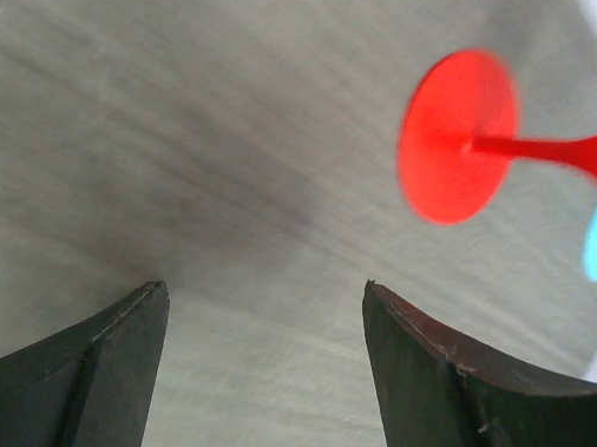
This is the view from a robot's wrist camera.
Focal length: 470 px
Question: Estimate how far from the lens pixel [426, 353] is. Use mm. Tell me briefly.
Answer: Seen from the camera, pixel [426, 353] lies at a depth of 91 mm.

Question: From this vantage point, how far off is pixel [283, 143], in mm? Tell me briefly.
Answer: From the lens, pixel [283, 143] is about 161 mm away.

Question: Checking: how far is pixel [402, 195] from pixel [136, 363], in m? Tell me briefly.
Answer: distance from pixel [402, 195] to pixel [136, 363] is roughly 0.130 m

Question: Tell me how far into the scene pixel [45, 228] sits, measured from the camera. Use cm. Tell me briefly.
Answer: From the viewpoint of this photo, pixel [45, 228] is 12.5 cm away.

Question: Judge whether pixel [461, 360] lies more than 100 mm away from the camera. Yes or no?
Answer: no

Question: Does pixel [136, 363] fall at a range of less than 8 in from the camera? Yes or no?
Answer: yes

